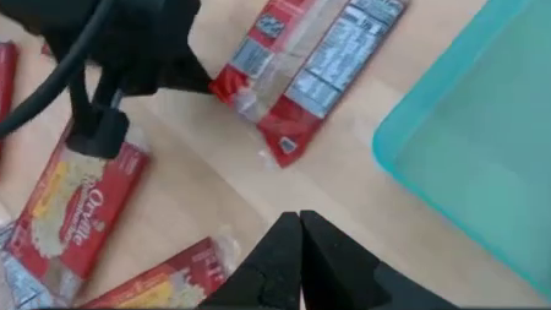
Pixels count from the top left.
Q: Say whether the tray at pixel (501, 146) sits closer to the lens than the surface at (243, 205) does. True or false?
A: true
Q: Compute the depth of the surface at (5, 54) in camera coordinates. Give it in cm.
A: 43.2 cm or so.
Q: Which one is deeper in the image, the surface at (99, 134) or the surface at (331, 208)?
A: The surface at (331, 208) is the more distant one.
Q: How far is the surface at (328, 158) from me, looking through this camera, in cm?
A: About 31.2 cm.
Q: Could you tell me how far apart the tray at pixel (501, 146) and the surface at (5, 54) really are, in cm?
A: About 49.8 cm apart.
